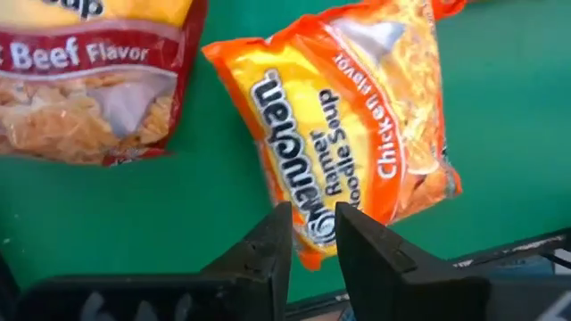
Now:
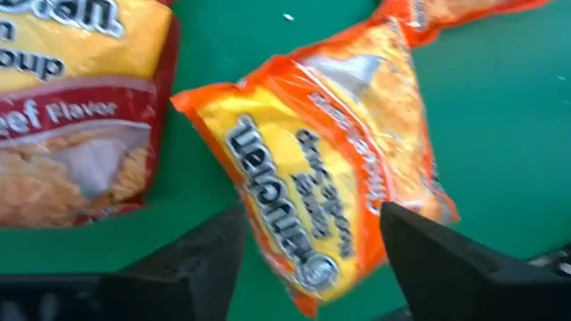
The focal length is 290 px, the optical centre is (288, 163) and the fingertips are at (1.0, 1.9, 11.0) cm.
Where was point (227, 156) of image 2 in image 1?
[250, 109]
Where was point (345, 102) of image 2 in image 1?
[367, 66]
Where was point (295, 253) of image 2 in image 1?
[307, 208]
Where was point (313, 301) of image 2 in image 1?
[319, 256]
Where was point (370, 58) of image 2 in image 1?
[395, 25]
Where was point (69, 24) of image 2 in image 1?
out of view
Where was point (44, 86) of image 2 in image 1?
[84, 25]
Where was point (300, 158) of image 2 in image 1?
[320, 116]
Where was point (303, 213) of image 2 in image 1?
[319, 170]
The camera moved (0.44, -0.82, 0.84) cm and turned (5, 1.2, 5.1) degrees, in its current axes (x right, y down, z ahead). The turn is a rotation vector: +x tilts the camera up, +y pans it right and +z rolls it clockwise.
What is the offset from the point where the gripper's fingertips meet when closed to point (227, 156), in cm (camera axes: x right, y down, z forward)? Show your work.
Same point in image 1: (250, 109)
Lens distortion: small
With the camera's turn undone = (250, 109) rotated by (-5, -1.2, -5.1) degrees = (241, 138)
Shift in y = 138 - 156 = -18 px
Pixels from centre = 138 - 163 = -25 px
Depth = (focal length * move down - pixels from centre * move ahead) / shift = (290 * (-0.82) - (-25) * 0.84) / (-18) = (-237.8 - (-21)) / (-18) = -216.8 / (-18) = 12.0 cm
Right of the camera = (x - centre x) * depth / focal length = (227 - 288) * 12.0 / 290 = -2.5 cm
Down from the camera = (y - centre y) * depth / focal length = (156 - 163) * 12.0 / 290 = -0.3 cm
From the fingertips = (right, down, depth) - fingertips = (-2.5, -0.3, 12.0) - (1.0, 1.9, 11.0) = (-3.5, -2.2, 1.0) cm
Is that point where the fingertips would close? no
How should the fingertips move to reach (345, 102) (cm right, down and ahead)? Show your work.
Same point in image 1: (367, 66)
Lens distortion: small
With the camera's turn undone = (367, 66) rotated by (-5, -1.2, -5.1) degrees = (351, 88)
Shift in y = 88 - 102 = -14 px
Pixels from centre = 88 - 163 = -75 px
Depth = (focal length * move down - pixels from centre * move ahead) / shift = (290 * (-0.82) - (-75) * 0.84) / (-14) = (-237.8 - (-63)) / (-14) = -174.8 / (-14) = 12.5 cm
Right of the camera = (x - centre x) * depth / focal length = (345 - 288) * 12.5 / 290 = 2.5 cm
Down from the camera = (y - centre y) * depth / focal length = (102 - 163) * 12.5 / 290 = -2.6 cm
From the fingertips = (right, down, depth) - fingertips = (2.5, -2.6, 12.5) - (1.0, 1.9, 11.0) = (1.5, -4.5, 1.5) cm
Is that point where the fingertips would close? no
